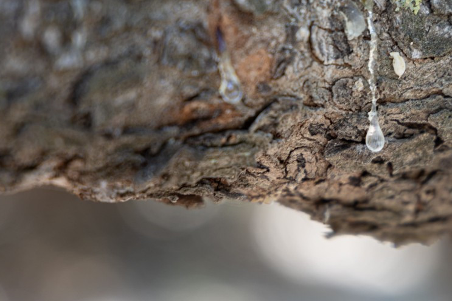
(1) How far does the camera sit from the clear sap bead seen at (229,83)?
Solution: 17.8 centimeters.
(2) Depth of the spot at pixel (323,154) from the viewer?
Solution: 20.8 centimeters.
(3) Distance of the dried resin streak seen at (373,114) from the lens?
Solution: 20.2 centimeters.
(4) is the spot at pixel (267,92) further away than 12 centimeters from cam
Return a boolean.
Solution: True
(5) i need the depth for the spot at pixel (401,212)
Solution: 25.5 centimeters.
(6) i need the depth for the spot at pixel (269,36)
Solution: 17.9 centimeters.
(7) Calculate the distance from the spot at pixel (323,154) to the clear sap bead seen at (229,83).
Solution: 4.6 centimeters.
